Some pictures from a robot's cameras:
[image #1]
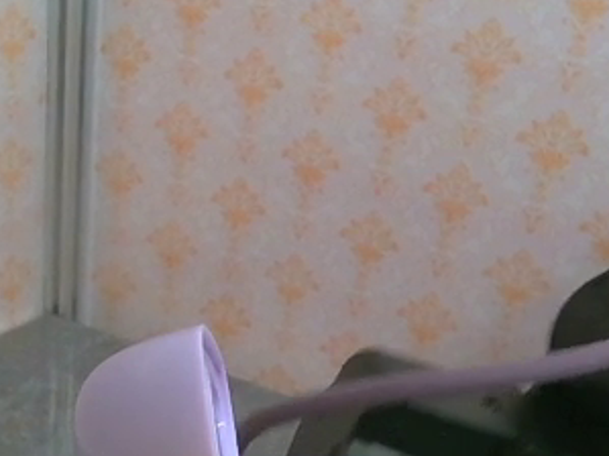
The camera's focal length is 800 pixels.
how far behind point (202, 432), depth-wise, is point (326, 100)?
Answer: The distance from the camera to point (326, 100) minus the distance to point (202, 432) comes out to 675mm.
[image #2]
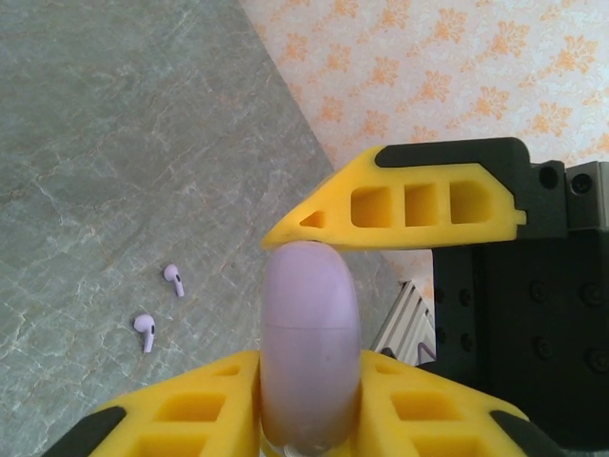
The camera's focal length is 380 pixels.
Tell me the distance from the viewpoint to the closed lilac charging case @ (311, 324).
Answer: The closed lilac charging case @ (311, 324) lies at roughly 70mm from the camera.
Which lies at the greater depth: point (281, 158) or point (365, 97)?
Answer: Of point (281, 158) and point (365, 97), the one farther from the camera is point (365, 97).
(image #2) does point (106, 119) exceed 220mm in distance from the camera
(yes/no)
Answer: yes
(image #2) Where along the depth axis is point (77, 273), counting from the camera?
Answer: Point (77, 273) sits 309mm from the camera.
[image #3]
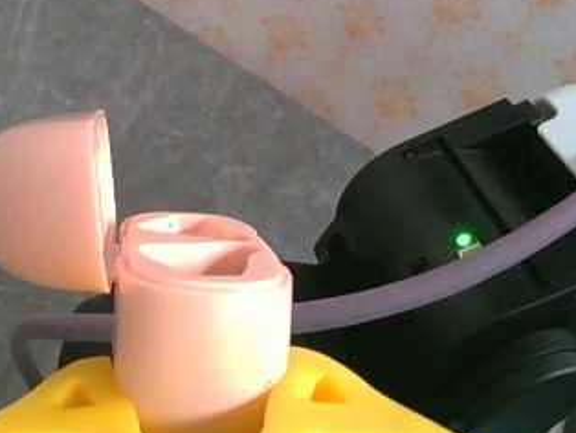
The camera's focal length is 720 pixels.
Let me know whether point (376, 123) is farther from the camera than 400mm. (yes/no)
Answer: yes
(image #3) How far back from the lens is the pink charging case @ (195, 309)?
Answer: The camera is separated from the pink charging case @ (195, 309) by 76mm.
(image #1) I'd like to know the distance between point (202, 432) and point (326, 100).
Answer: Point (202, 432) and point (326, 100) sit about 689mm from each other.
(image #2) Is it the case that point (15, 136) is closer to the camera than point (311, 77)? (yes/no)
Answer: yes
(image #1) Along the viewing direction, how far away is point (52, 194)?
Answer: From where the picture was taken, point (52, 194) is about 868mm away.
